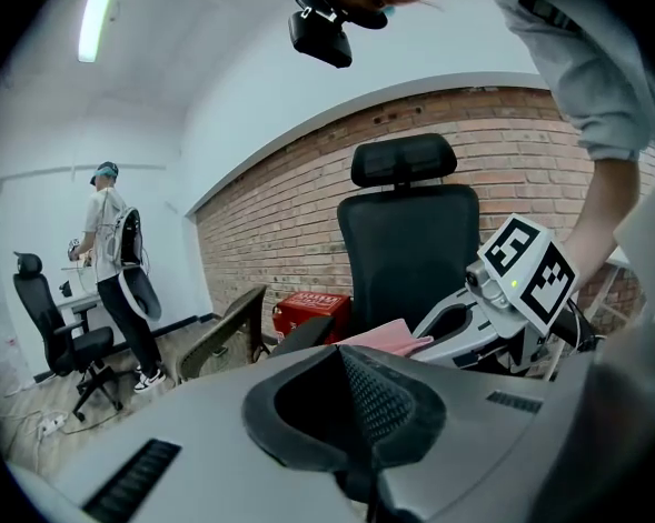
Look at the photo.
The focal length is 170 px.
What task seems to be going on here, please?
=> Someone seems to be operating hand-held gripper devices near a chair with a pink cloth on it.
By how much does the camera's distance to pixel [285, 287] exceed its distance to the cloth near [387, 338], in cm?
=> roughly 97.5 cm
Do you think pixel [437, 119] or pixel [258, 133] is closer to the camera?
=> pixel [437, 119]
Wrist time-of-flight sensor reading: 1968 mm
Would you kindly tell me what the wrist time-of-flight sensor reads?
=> It reads 1968 mm.
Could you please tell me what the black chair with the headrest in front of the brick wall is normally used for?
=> It is normally used for sitting on, such as when working at a desk.
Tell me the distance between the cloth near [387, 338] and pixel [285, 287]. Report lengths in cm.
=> roughly 104.3 cm
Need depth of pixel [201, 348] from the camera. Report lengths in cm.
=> roughly 43.1 cm
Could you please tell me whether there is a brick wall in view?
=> Yes, there is.
